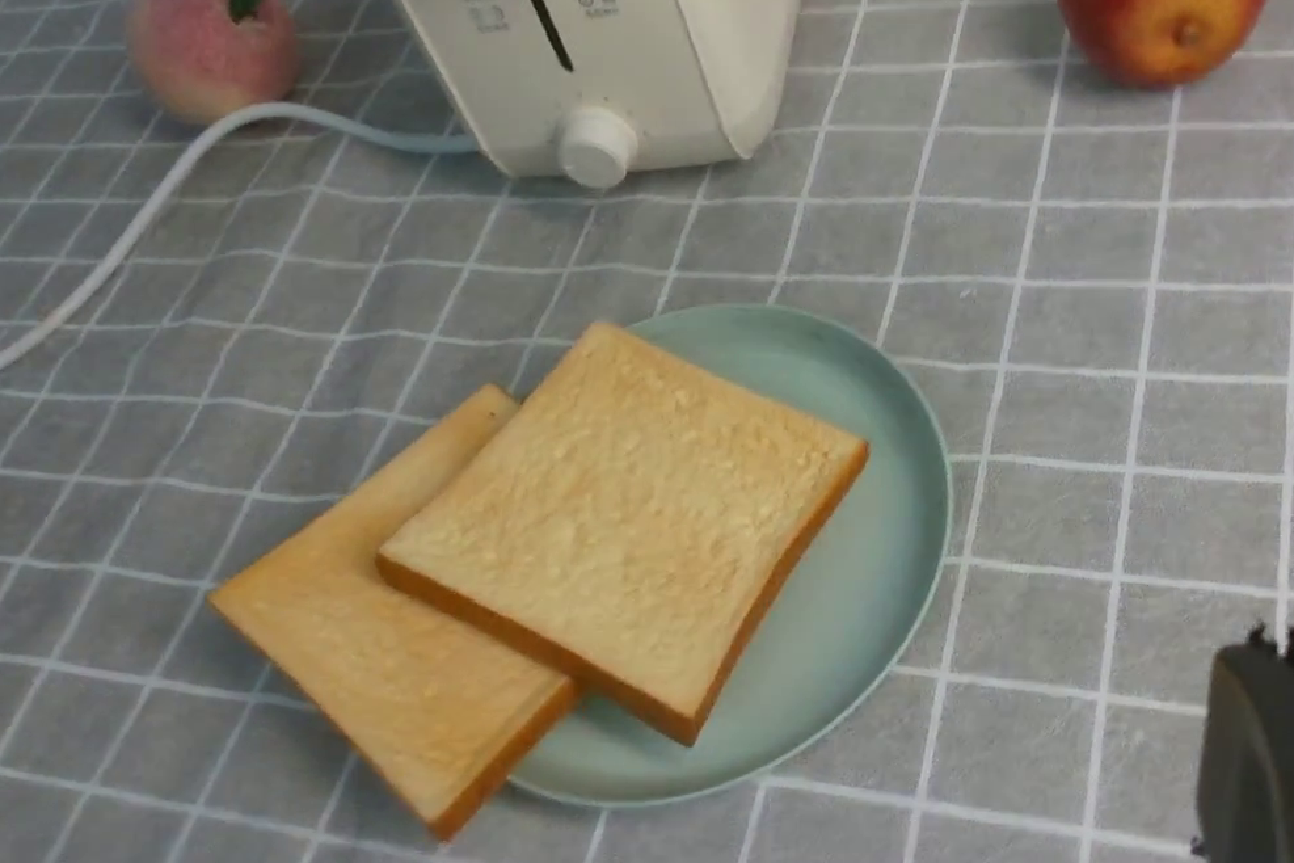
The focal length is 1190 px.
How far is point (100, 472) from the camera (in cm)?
51.4
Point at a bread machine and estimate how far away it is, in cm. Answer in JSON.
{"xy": [649, 67], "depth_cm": 44.6}
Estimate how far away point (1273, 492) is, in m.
0.368
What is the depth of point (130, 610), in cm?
47.1
